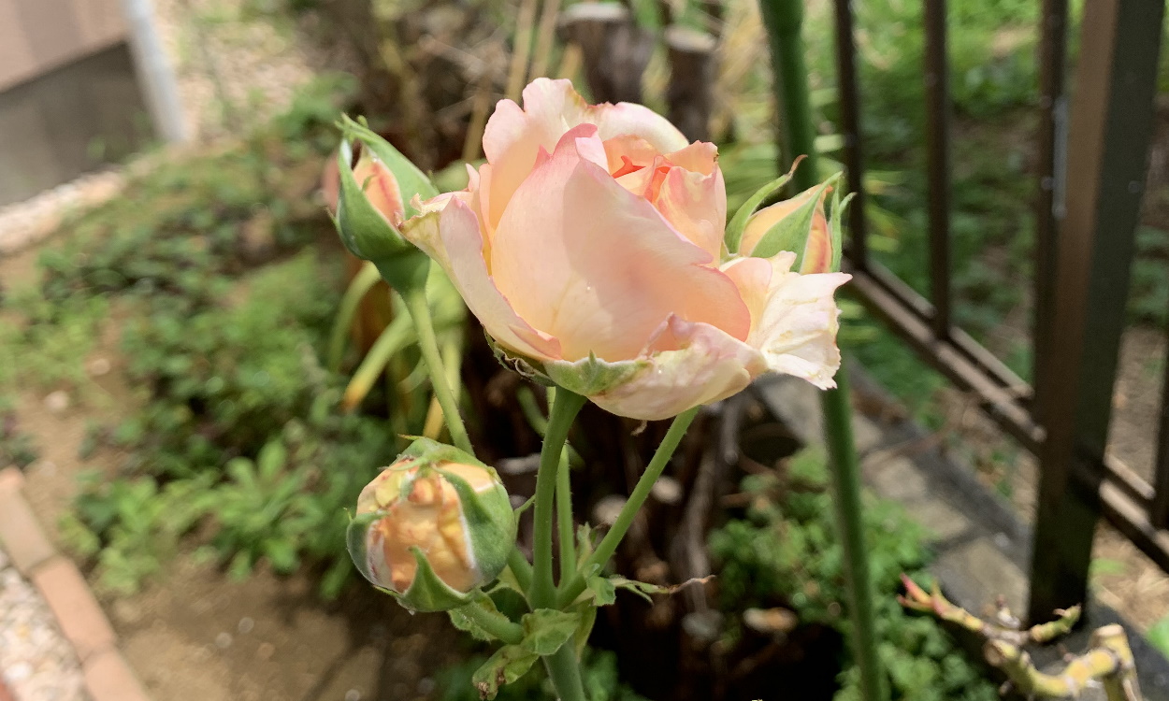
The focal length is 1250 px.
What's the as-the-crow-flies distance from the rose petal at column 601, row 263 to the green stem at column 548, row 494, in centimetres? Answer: Straight line: 4.6 centimetres.
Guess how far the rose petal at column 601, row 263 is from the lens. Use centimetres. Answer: Roughly 19.5 centimetres from the viewpoint.
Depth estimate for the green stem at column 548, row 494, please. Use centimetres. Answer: The depth is 21.9 centimetres.
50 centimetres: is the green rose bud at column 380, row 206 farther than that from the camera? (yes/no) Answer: No.
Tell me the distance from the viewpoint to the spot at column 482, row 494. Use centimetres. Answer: I'd say 21.4 centimetres.
